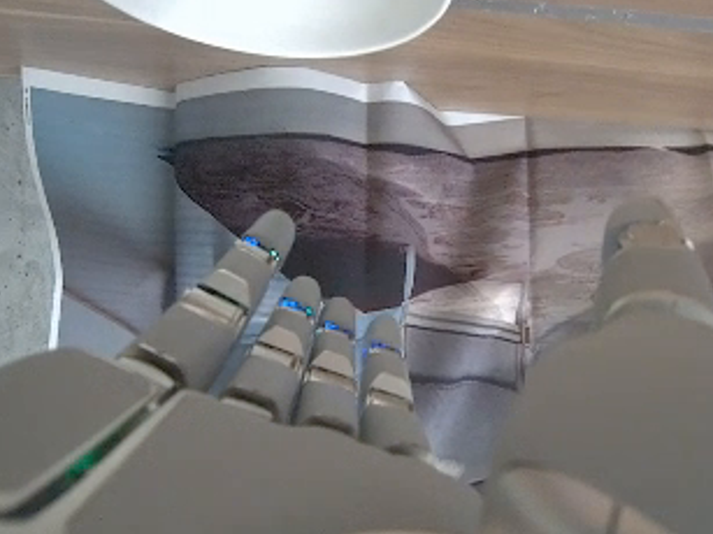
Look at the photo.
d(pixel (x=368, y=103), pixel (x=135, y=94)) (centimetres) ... 23.6
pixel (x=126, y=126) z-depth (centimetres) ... 55.3
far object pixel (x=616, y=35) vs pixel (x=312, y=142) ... pixel (x=312, y=142)
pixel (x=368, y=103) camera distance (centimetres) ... 51.3
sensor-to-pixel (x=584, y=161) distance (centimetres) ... 60.9
